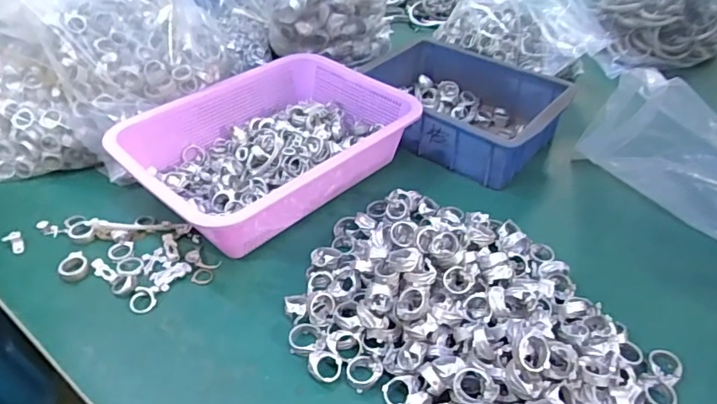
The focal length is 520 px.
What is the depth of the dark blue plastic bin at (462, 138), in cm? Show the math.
Endpoints: (363, 72), (555, 130)
True size ≈ 26.4 cm
Size in the image = √((555 − 363)² + (130 − 72)²) = 201 px
Distance from the camera = focal length × true size / size in the image = 520 × 26.4 / 201 = 68.3 cm
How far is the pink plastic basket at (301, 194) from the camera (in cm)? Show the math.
Endpoints: (104, 146), (421, 108)
True size ≈ 36.6 cm
Size in the image = √((421 − 104)² + (146 − 108)²) = 319 px
Distance from the camera = focal length × true size / size in the image = 520 × 36.6 / 319 = 59.7 cm
